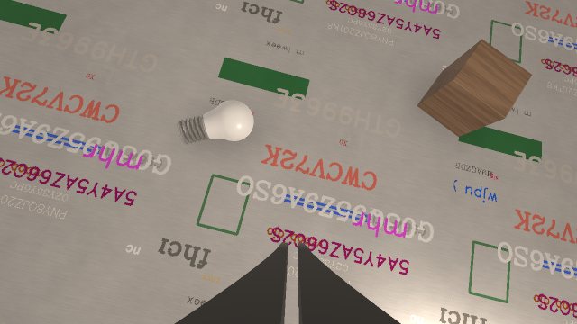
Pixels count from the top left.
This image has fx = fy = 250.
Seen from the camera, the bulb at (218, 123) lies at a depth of 9.5 inches.
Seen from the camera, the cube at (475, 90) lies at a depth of 9.5 inches.
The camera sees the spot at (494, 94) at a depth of 9.5 inches.
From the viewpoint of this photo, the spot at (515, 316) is 10.3 inches away.
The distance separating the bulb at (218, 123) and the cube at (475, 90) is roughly 10.0 inches.
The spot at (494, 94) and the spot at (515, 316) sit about 9.2 inches from each other.
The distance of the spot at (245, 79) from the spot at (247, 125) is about 3.0 inches.
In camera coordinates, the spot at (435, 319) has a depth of 10.0 inches.
